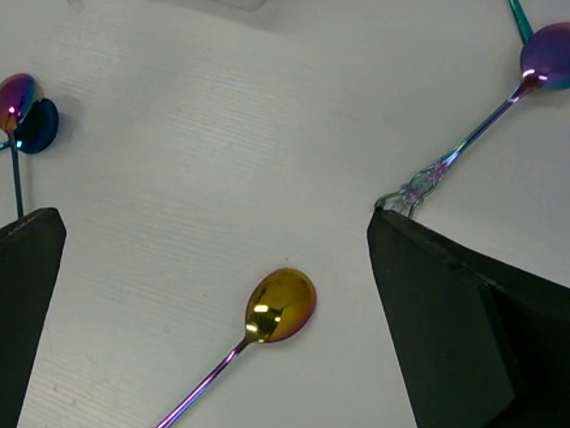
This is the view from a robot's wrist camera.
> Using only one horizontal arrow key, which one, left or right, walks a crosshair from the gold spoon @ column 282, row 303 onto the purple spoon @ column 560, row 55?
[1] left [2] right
[2]
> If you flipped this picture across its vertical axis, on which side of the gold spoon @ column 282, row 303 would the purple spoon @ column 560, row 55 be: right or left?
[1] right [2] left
[2]
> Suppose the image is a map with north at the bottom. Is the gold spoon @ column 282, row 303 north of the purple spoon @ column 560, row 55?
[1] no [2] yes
[2]
